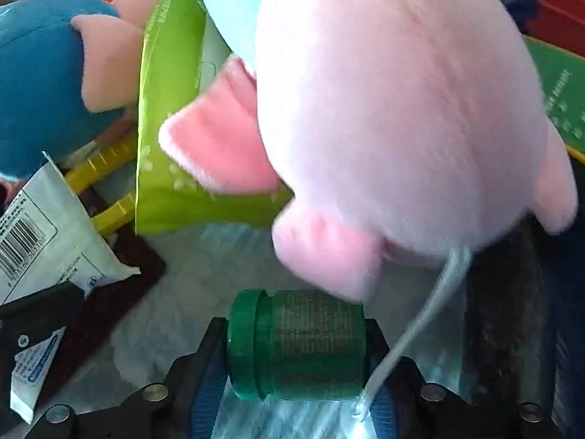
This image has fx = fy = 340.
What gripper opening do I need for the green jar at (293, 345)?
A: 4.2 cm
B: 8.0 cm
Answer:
A
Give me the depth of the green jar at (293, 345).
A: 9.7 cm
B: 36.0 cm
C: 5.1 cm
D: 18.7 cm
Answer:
A
